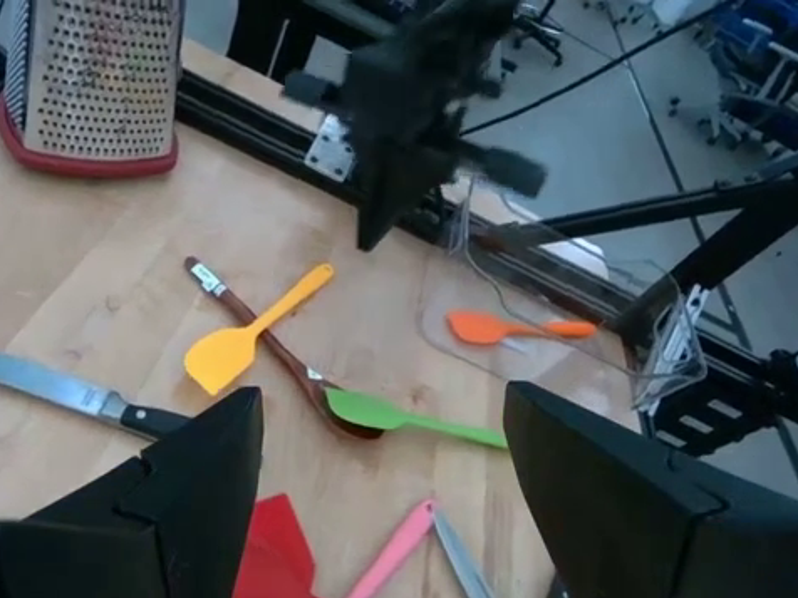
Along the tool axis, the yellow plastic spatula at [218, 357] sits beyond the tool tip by twenty-seven centimetres.
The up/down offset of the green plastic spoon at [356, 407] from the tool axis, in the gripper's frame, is sixteen centimetres down.
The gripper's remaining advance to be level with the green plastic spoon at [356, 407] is twenty-eight centimetres.
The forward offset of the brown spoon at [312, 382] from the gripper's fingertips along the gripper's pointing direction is thirty centimetres.
